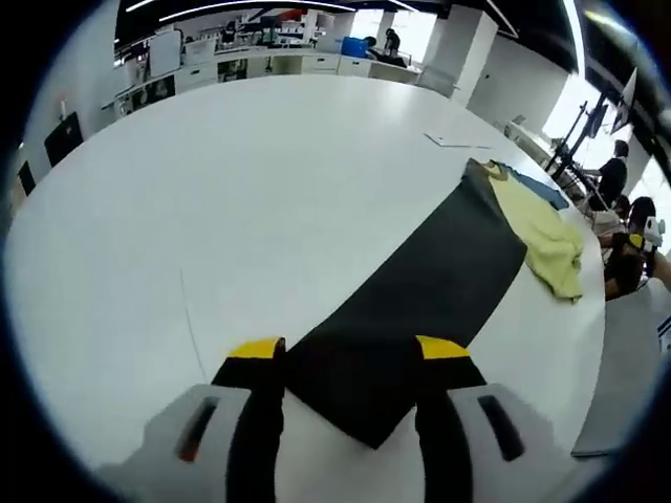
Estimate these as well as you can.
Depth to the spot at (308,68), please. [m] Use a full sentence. The z-distance from the camera to the spot at (308,68) is 1.579 m.
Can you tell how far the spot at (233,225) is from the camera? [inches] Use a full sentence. Seen from the camera, the spot at (233,225) lies at a depth of 7.2 in.
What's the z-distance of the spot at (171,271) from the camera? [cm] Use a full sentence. Relative to the camera, the spot at (171,271) sits at a depth of 14.2 cm.
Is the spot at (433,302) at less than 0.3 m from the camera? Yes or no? Yes
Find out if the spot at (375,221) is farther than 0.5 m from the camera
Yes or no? No
